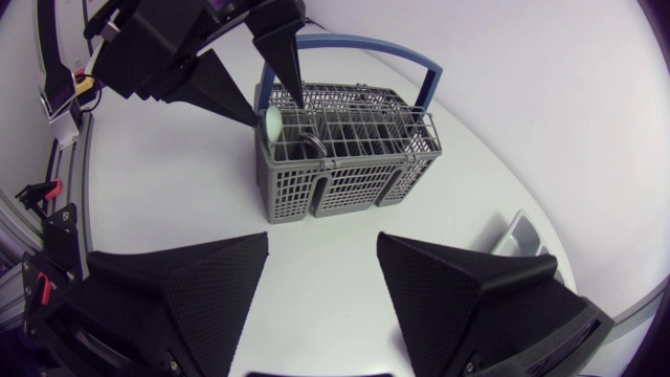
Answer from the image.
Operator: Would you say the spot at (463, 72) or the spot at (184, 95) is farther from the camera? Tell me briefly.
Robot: I think the spot at (463, 72).
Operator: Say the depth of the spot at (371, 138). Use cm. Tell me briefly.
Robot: The depth is 25.1 centimeters.
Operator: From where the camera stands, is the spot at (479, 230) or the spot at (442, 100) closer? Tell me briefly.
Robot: The spot at (479, 230) is nearer.
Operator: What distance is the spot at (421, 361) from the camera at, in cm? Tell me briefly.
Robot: Somewhere near 6.1 centimeters.
